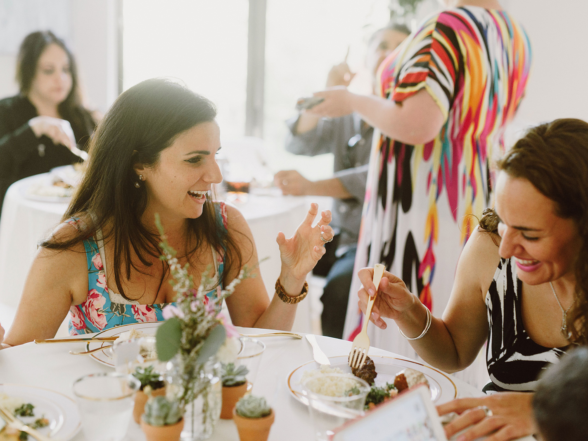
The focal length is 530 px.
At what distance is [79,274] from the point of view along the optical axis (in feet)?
4.29

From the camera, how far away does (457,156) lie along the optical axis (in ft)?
6.05

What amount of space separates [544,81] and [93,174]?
2.97m

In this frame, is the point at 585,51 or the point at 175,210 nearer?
the point at 175,210

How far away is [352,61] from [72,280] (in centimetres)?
383

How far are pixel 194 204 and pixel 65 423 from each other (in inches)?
27.5

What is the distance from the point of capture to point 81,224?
4.46 ft

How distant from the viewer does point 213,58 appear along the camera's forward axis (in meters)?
4.64

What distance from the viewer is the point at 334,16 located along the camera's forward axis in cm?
451

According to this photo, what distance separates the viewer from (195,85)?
14.8ft

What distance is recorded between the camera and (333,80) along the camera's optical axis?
94.5 inches

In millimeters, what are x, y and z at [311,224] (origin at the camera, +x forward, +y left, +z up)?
(1343, -43, -9)

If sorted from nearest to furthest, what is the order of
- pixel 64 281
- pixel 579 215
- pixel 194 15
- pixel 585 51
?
pixel 579 215 → pixel 64 281 → pixel 585 51 → pixel 194 15

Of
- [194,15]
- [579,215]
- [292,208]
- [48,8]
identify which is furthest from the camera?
[194,15]

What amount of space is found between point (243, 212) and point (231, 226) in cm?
75

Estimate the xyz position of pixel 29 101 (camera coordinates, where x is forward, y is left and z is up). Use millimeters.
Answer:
(3359, 1671, 749)

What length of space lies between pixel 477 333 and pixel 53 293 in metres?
1.02

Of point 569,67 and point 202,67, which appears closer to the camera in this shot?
point 569,67

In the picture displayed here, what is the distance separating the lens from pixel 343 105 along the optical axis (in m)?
1.96

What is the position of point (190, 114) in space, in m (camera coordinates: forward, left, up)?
(1.37, 0.27, 0.27)

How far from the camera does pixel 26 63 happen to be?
3.31 metres

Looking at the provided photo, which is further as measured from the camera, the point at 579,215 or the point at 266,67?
the point at 266,67

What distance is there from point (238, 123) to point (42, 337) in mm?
3793
